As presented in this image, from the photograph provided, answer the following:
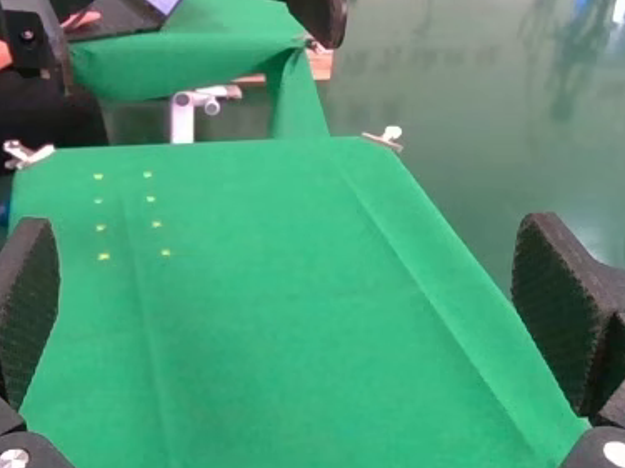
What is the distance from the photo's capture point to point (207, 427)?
676 millimetres

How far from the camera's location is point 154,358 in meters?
0.735

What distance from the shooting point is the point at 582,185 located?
2.076 m

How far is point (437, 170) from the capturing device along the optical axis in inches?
82.64

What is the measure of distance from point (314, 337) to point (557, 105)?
192.4 centimetres

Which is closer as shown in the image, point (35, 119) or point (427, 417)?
point (427, 417)

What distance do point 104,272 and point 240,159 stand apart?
0.312m

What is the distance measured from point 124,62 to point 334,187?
622mm

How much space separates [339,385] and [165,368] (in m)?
0.173

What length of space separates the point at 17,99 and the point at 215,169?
1.576 ft

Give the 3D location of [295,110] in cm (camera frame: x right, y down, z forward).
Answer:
(-3.6, -24.5, 143.4)

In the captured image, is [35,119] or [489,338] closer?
[489,338]

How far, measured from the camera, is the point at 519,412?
2.378 ft

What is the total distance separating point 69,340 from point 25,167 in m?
0.379

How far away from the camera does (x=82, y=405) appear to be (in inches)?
26.77

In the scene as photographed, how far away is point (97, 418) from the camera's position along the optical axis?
0.670m

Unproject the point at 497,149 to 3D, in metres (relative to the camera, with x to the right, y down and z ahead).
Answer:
(0.542, -0.254, 2.207)

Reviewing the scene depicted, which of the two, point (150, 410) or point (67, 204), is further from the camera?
point (67, 204)

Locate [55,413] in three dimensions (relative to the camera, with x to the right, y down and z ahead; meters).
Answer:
(-0.241, 0.169, 0.670)

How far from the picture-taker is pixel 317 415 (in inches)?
27.49

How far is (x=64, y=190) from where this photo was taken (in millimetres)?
973
